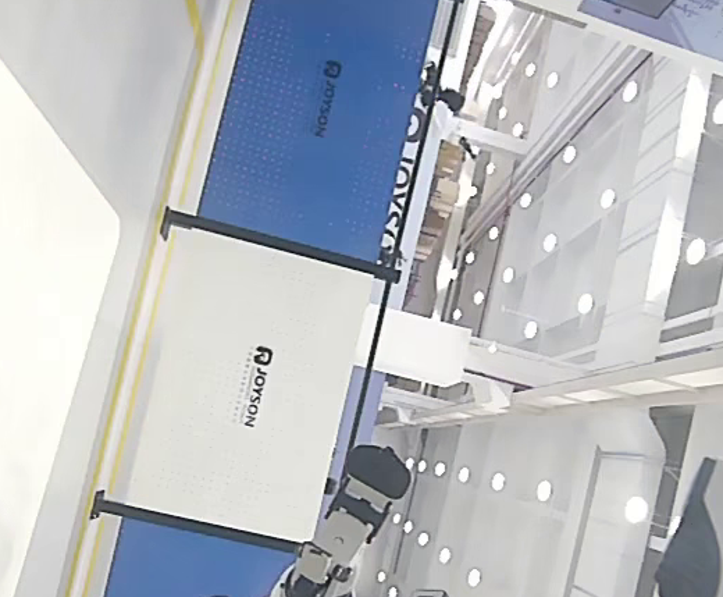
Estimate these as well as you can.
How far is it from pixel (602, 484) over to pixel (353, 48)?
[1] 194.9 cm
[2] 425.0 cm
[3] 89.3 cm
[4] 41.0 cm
2
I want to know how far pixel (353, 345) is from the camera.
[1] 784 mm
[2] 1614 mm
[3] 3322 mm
3
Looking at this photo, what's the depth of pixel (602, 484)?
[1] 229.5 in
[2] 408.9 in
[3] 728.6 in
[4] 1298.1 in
1
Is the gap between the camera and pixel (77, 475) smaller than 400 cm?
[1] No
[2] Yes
2
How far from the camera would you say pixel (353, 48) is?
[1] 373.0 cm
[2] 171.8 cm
1
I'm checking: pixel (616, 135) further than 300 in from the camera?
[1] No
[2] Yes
1
